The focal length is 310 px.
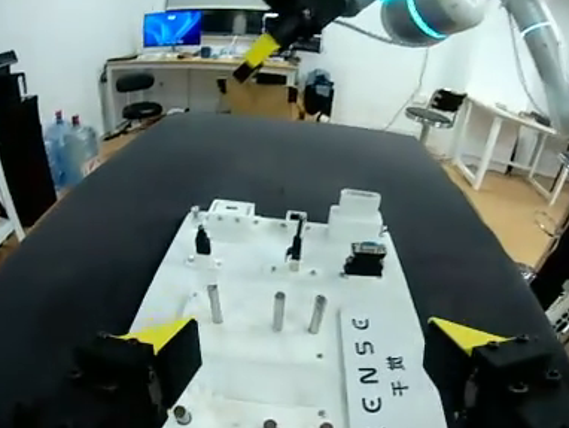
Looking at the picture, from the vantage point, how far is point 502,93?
2.286m

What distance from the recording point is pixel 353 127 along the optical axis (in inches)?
32.53

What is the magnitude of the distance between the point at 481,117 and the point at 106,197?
121.21 inches

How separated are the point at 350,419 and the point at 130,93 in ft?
9.826

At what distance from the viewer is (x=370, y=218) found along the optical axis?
0.357m

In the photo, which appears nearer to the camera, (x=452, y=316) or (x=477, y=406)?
(x=477, y=406)

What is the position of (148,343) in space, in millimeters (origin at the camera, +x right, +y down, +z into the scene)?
(-43, 40, 85)

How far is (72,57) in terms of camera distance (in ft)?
5.883

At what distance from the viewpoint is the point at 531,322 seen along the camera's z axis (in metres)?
0.253

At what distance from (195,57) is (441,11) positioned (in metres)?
2.536

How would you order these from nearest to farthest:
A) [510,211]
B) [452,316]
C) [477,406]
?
[477,406], [452,316], [510,211]

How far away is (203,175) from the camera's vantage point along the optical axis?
49.6cm

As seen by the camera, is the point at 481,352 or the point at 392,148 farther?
the point at 392,148

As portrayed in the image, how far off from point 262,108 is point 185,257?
4.871 feet

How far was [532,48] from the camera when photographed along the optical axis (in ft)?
1.411

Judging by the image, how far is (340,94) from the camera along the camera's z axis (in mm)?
2772

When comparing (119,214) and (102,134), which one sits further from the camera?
(102,134)

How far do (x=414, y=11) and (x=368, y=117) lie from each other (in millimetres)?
2637

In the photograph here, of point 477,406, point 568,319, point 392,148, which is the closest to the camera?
point 477,406

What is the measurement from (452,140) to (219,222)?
2903mm

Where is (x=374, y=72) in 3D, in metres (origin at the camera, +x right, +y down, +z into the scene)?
(0.822, -1.324, 2.632)

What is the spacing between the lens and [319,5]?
0.357 m

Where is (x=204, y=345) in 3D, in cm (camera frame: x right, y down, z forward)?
(-6.4, 10.2, 22.5)
